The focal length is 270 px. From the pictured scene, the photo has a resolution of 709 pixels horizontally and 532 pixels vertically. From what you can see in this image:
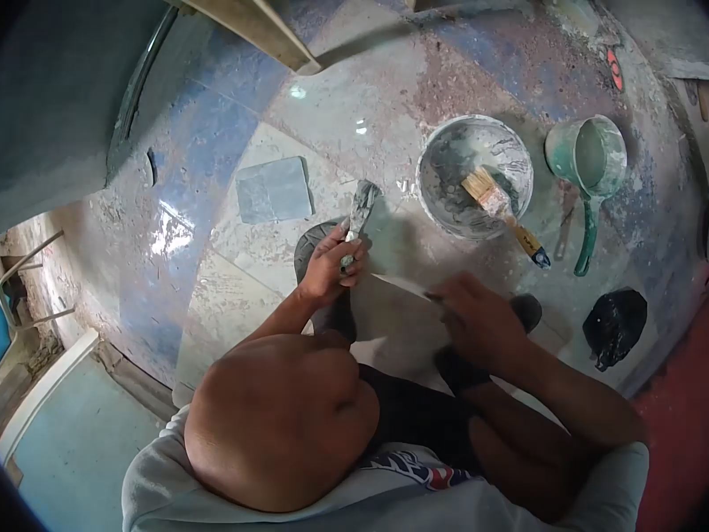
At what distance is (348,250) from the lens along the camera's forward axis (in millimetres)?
430

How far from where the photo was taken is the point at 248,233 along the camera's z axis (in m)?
0.527

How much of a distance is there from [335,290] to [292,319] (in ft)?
0.278

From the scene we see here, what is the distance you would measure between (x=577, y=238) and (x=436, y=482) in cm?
53.9

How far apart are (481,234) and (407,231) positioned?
0.137 m

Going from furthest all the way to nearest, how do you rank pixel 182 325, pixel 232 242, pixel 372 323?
pixel 182 325, pixel 372 323, pixel 232 242

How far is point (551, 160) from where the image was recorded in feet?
1.190

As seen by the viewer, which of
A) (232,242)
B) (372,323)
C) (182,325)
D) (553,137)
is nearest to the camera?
(553,137)

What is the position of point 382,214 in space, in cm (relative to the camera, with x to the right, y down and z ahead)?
(4.9, -9.2, 47.9)

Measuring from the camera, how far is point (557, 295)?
50.1cm

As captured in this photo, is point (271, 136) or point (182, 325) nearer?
point (271, 136)

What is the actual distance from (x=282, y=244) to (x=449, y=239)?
32.6 cm

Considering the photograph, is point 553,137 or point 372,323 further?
point 372,323

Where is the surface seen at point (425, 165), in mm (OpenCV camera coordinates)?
(117, -165, 419)

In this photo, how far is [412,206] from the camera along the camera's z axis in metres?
0.468

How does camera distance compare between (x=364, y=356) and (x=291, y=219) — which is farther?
(x=364, y=356)

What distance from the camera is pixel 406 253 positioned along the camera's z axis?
511 mm

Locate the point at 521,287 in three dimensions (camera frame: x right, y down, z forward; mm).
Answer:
(356, 49, 504)

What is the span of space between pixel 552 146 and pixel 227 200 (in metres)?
0.628

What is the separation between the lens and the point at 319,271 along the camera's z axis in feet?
1.372

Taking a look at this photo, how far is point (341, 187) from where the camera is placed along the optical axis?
47.1cm

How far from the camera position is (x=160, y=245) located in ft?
1.853

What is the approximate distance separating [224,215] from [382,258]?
0.337 metres
